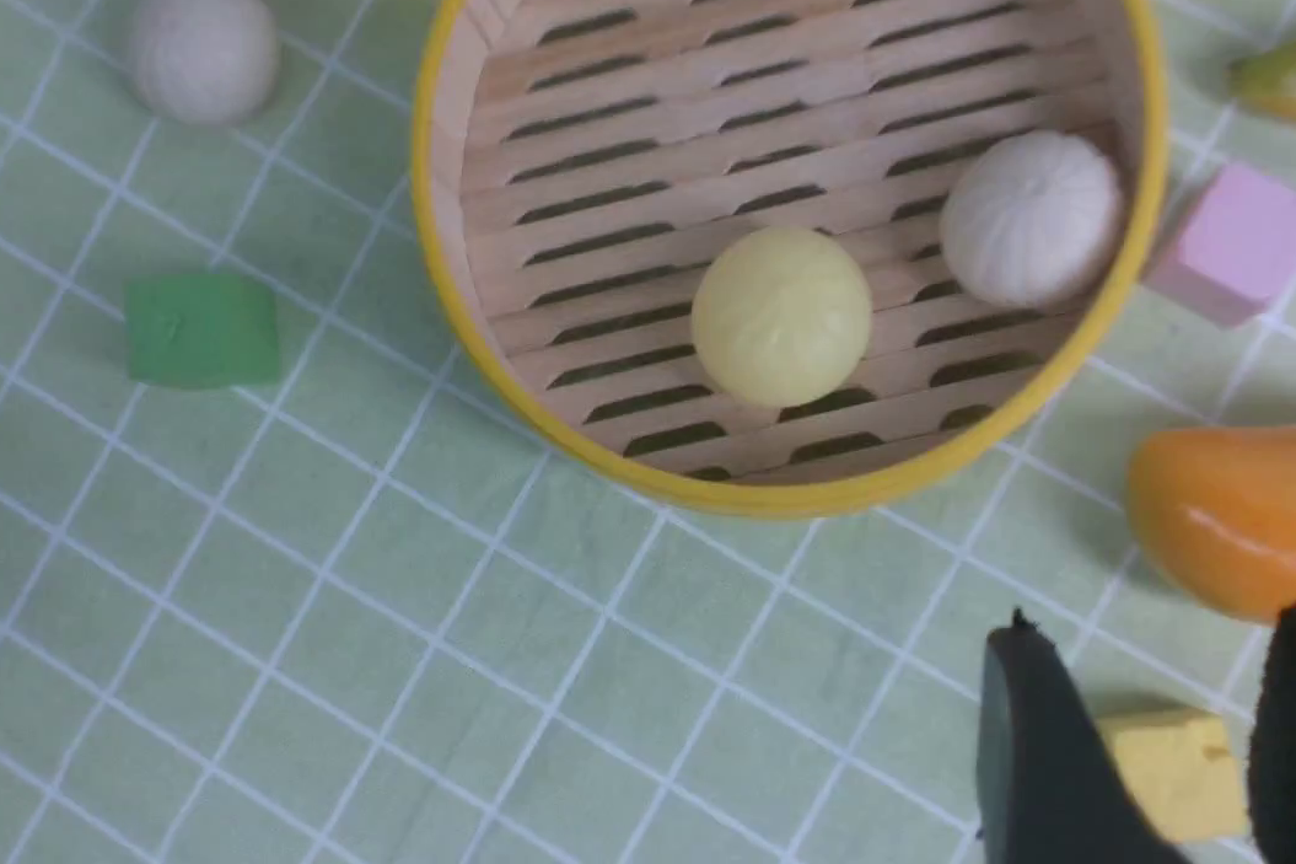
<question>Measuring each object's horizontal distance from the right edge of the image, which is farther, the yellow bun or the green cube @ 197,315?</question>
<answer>the green cube</answer>
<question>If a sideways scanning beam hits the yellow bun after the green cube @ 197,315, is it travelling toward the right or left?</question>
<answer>right</answer>
